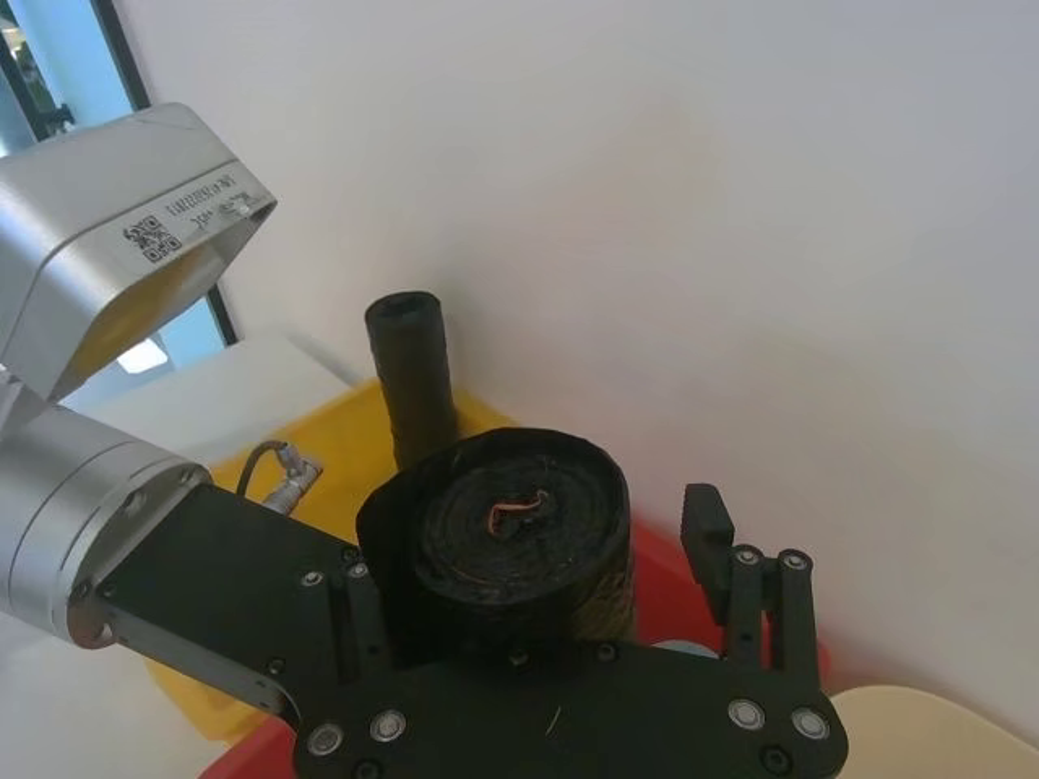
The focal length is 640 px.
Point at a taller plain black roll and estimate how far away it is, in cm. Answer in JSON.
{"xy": [406, 323], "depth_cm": 37.6}
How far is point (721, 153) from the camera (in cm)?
24.4
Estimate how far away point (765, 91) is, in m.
0.222
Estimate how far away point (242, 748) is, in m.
0.276
